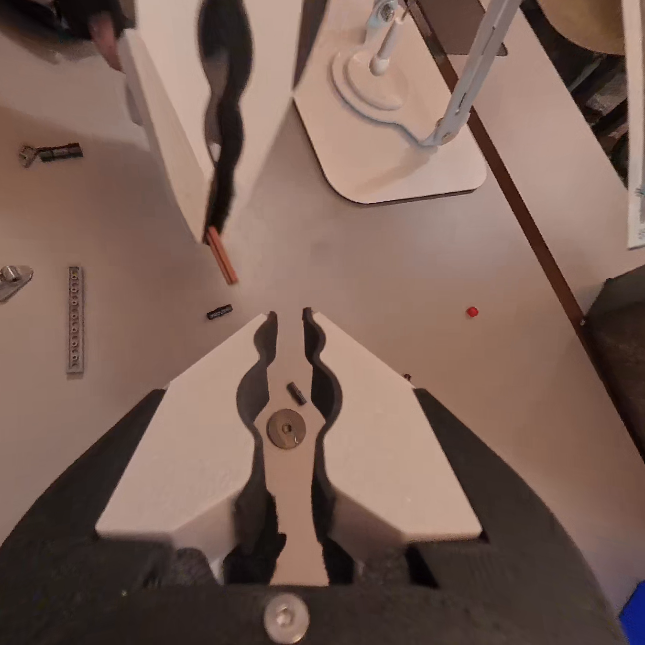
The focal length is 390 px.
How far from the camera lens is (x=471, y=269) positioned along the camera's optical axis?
0.335 meters

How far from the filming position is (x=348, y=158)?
325mm

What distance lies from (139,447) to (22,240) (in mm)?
209

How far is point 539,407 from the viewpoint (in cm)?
30.7

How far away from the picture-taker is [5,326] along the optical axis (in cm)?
19.5

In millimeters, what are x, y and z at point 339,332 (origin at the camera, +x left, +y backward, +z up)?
(-5, -118, -4)

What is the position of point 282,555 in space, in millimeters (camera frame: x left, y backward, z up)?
(23, -203, -130)

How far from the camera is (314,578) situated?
204mm

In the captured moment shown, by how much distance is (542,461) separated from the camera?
289 millimetres

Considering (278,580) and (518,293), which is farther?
(518,293)

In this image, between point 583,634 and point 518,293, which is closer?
point 583,634

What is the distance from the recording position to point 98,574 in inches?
2.04

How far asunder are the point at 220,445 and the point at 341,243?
0.238 m

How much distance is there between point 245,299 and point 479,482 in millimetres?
201

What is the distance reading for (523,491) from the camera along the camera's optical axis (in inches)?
2.81

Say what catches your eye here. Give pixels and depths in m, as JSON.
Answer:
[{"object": "slim red axle", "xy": [222, 257], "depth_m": 0.149}, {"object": "flat dark disc", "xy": [286, 429], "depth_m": 0.228}, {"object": "long grey studded strip", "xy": [75, 320], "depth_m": 0.206}]

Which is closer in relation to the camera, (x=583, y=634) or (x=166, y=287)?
(x=583, y=634)

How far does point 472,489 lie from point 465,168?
35.8 centimetres
